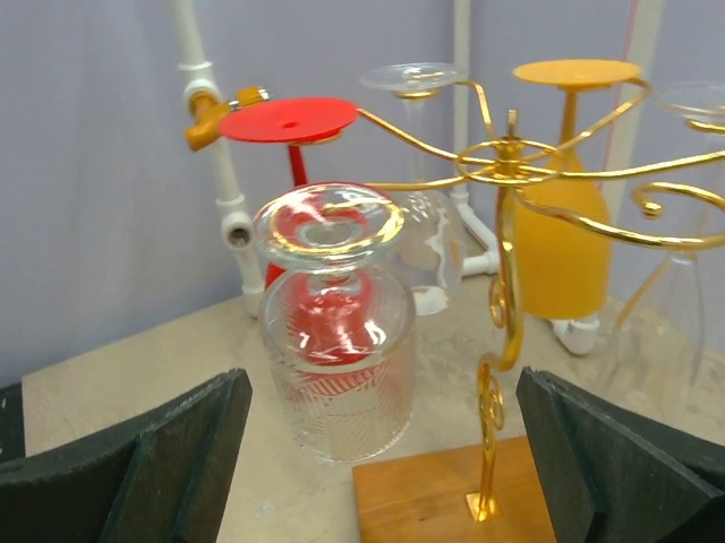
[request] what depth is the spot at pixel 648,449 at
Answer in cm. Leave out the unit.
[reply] 7.6
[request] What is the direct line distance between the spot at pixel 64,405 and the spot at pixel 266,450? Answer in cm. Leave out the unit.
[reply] 25.6
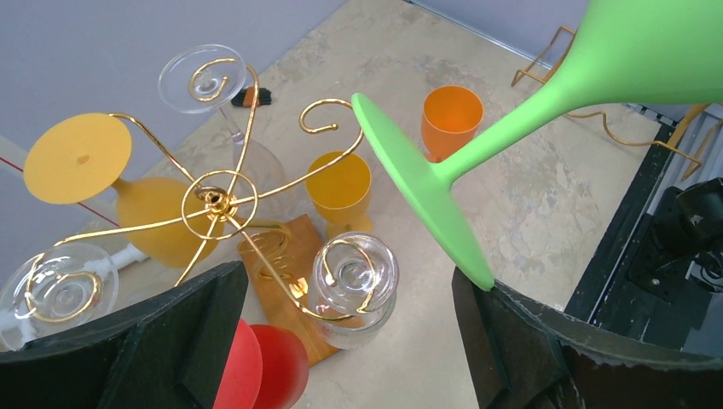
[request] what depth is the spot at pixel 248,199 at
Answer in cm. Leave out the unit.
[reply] 27.3
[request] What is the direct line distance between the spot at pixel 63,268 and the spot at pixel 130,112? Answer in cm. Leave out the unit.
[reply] 43.5
